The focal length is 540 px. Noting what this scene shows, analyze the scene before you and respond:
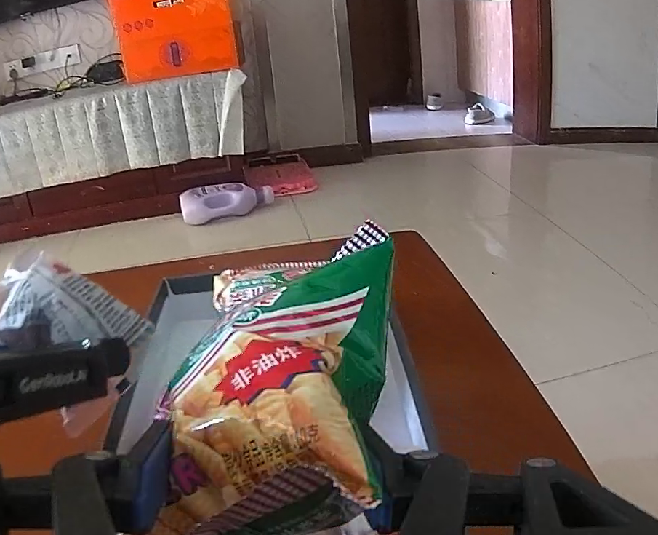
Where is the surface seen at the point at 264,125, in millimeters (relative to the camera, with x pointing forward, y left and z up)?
(2284, 272, 622)

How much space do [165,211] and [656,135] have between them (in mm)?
2738

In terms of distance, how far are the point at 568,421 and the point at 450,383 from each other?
709mm

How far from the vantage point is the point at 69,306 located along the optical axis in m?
0.243

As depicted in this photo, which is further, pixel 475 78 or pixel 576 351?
pixel 475 78

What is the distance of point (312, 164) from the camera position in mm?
2381

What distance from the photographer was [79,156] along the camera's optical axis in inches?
70.81

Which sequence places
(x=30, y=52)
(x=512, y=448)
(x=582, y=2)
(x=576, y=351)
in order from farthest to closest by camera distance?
(x=582, y=2)
(x=30, y=52)
(x=576, y=351)
(x=512, y=448)

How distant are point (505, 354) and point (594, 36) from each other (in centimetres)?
268.9

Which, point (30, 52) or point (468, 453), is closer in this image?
point (468, 453)

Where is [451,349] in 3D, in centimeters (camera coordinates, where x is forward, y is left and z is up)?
(38.8, -9.2, -5.9)

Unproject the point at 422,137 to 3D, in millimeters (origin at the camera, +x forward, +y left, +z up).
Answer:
(2778, -503, 691)

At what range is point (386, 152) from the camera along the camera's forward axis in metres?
2.519

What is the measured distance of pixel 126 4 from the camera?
1584mm

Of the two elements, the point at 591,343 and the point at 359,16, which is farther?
the point at 359,16

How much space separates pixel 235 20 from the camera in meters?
1.857

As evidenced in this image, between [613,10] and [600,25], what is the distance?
12.9 cm

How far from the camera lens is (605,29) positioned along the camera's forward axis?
2.365 m

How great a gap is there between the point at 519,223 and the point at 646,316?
2.018 ft

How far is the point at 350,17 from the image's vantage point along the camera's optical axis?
2126mm

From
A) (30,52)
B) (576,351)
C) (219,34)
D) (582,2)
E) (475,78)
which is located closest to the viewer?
(576,351)

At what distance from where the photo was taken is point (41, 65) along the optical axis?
6.472 feet

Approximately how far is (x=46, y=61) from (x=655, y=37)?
123.20 inches
